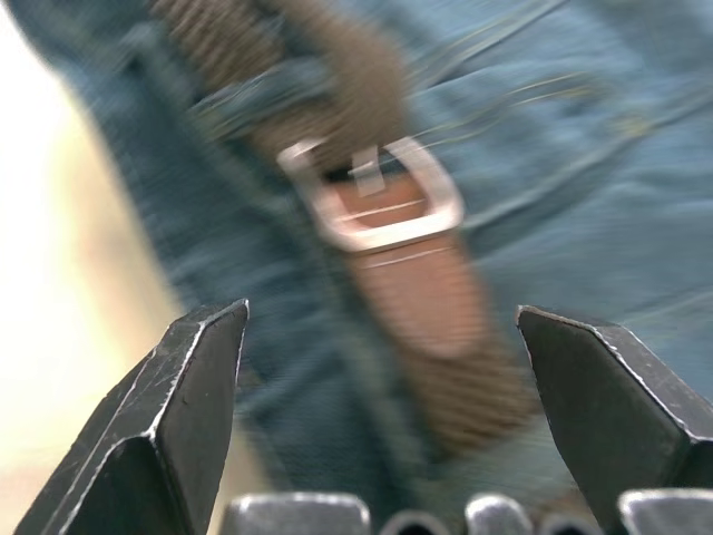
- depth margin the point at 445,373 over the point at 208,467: 3.9 cm.
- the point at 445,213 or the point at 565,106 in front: The point at 445,213.
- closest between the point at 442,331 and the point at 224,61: The point at 442,331.
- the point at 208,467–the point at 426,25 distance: 19.9 cm.
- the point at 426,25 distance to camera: 19.8 cm.
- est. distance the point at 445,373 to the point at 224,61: 11.4 cm.
